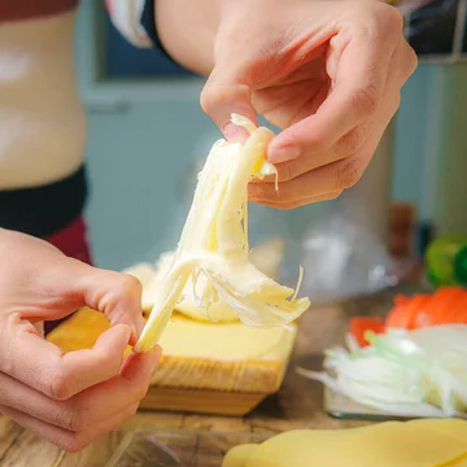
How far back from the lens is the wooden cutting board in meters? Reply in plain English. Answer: It's 0.777 m away.
